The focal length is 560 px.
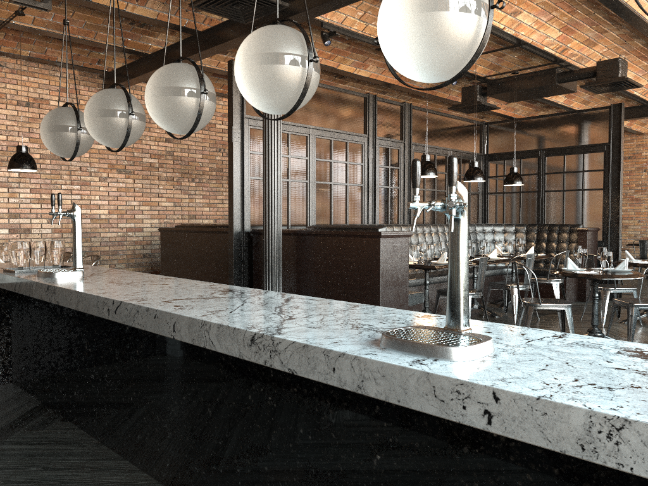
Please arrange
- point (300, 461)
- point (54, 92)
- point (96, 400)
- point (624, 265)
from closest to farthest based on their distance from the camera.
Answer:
point (300, 461) < point (96, 400) < point (624, 265) < point (54, 92)

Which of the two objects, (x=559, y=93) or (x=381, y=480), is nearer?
(x=381, y=480)

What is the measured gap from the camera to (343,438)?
180 cm

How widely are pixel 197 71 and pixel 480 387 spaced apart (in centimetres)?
201

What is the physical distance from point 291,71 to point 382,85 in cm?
843

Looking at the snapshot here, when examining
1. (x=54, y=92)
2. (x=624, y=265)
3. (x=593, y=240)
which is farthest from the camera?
(x=593, y=240)

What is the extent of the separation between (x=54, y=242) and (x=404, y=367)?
3.40 m

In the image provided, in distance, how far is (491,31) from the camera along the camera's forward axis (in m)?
6.52

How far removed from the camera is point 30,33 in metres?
7.29

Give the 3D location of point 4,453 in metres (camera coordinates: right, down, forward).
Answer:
(-1.72, 1.13, 3.02)

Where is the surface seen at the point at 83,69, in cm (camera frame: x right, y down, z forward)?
(-355, -256, 830)

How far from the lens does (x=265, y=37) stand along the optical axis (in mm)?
2069

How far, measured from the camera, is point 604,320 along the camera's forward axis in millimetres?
6650

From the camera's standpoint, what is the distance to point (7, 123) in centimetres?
783

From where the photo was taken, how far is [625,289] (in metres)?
6.70

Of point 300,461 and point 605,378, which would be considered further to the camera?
point 300,461

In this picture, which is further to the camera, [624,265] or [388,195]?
[388,195]

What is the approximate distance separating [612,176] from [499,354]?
27.9 feet

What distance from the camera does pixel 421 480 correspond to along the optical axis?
1588mm

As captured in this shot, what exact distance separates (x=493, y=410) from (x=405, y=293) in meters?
4.29

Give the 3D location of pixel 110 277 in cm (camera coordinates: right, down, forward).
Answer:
(-133, 22, 350)

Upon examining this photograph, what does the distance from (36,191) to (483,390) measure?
831cm

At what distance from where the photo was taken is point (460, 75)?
1.64m
